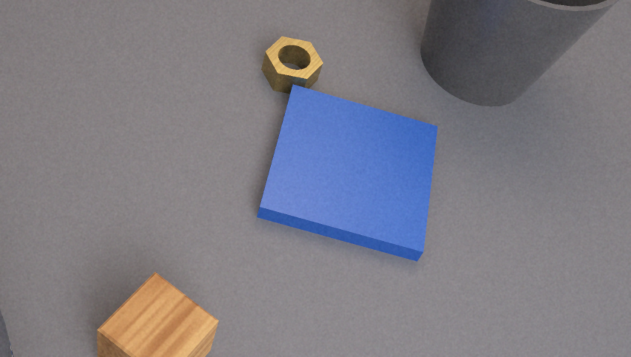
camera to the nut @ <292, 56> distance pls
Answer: 40.8 cm
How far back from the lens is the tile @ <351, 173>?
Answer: 36.9 cm
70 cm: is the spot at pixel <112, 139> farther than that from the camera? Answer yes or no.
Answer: no
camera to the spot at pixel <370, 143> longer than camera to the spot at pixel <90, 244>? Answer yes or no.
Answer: yes
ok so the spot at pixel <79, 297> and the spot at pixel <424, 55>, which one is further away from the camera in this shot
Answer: the spot at pixel <424, 55>
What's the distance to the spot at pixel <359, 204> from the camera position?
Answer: 36.0 cm
